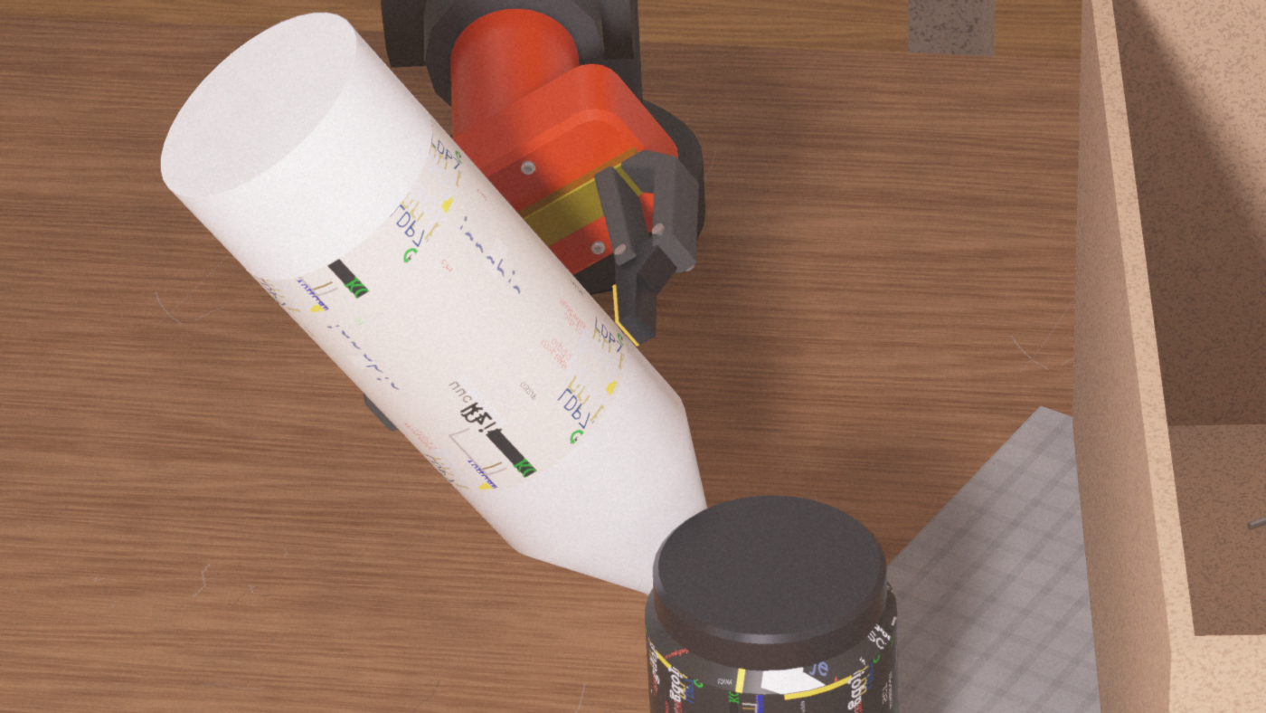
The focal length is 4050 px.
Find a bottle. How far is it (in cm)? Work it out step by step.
Pixel: (436, 299)
Endpoints: (219, 64), (667, 536)
Size in the image = √((667 - 219)² + (536 - 64)²) = 651 px
Actual size ≈ 21.7 cm
Distance = focal length · actual size / size in the image = 4050 · 21.7 / 651 = 135.0 cm
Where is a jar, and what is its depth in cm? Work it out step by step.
Pixel: (771, 613)
Endpoints: (647, 603), (895, 603)
Size in the image = 895 - 647 = 248 px
Actual size ≈ 8.1 cm
Distance = focal length · actual size / size in the image = 4050 · 8.1 / 248 = 132.3 cm
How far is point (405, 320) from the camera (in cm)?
126.8
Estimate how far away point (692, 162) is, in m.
1.683
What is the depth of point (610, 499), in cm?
132.3
